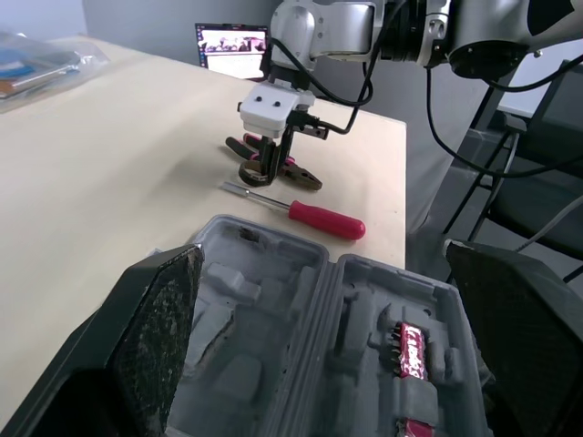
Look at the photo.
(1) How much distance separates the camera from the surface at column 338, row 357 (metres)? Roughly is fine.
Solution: Around 0.25m.
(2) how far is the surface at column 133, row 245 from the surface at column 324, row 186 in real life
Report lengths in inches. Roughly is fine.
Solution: Looks like 9in.
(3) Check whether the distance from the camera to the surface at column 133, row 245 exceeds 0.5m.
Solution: No.
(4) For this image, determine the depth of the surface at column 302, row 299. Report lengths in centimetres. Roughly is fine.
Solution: It's roughly 29cm from the lens.
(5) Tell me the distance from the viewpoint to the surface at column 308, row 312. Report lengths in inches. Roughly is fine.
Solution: Roughly 11in.
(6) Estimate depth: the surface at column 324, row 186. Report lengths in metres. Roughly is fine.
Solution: It's about 0.46m away.
